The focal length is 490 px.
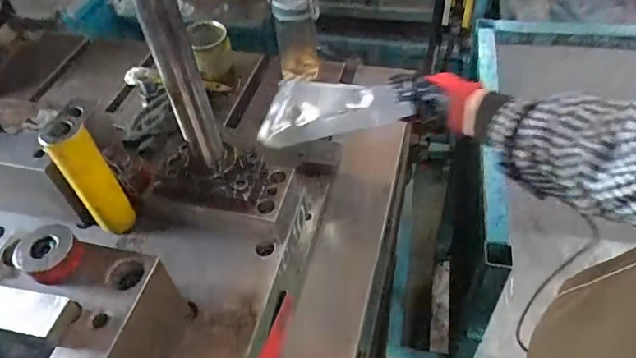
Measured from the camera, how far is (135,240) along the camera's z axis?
20.76 inches

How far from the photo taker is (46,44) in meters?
1.097

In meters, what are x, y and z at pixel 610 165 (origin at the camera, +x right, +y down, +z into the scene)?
(0.239, -0.011, 0.397)

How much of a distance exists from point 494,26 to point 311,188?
0.683 meters

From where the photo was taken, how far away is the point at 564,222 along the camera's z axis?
3.815 feet

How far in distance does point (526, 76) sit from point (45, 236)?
0.984 m

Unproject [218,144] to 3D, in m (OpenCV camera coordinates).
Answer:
(-0.095, -0.033, 0.466)

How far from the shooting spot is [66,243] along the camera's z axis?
0.386 m

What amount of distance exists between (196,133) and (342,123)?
261mm

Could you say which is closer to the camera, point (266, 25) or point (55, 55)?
point (55, 55)

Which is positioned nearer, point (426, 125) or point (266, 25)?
point (426, 125)

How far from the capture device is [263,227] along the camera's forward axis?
49.8cm

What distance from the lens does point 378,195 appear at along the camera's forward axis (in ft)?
2.459

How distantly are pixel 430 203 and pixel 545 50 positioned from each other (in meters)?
0.559

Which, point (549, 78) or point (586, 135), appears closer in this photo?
point (586, 135)

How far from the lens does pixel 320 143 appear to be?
2.209ft

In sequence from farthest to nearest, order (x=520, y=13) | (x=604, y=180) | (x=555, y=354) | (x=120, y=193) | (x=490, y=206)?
(x=520, y=13) → (x=490, y=206) → (x=120, y=193) → (x=604, y=180) → (x=555, y=354)

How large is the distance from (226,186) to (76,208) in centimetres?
16.9

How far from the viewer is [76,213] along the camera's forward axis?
52.2cm

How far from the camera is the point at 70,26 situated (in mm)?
1891

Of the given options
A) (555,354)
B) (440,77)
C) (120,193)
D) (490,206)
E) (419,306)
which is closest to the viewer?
(555,354)

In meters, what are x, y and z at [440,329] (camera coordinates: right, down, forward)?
(0.395, 0.488, 1.575)

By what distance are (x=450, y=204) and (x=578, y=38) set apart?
2.018ft
